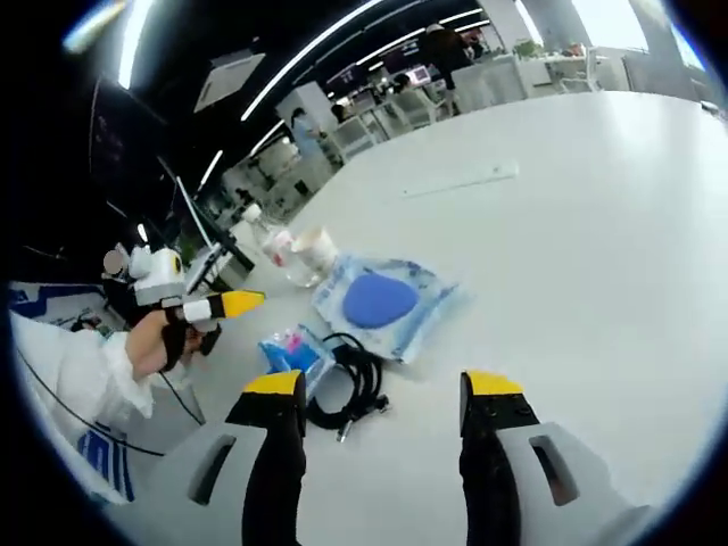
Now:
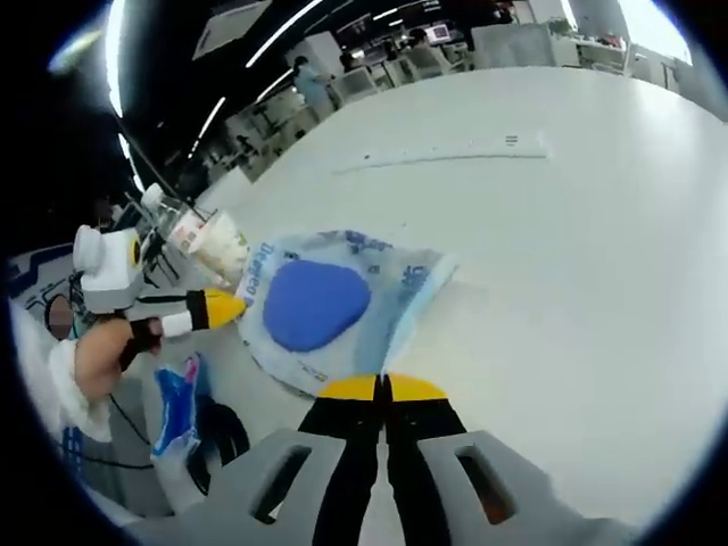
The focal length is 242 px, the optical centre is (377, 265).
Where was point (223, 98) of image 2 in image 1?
[220, 151]
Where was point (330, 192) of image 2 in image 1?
[384, 215]
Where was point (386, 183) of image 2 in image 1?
[426, 204]
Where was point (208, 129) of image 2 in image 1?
[206, 182]
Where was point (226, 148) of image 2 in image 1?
[225, 202]
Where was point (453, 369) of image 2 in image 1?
[493, 265]
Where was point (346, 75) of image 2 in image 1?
[341, 126]
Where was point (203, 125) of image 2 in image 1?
[201, 179]
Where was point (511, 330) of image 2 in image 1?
[512, 245]
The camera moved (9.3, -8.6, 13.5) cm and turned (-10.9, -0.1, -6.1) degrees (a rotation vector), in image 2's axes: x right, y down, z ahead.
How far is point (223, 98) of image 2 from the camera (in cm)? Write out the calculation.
Same point in image 1: (220, 151)
Lens distortion: too large to triangulate
Depth by eye ≈ 322.3 cm
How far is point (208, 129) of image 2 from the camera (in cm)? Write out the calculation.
Same point in image 1: (206, 182)
Lens distortion: too large to triangulate
Depth by eye ≈ 340.1 cm
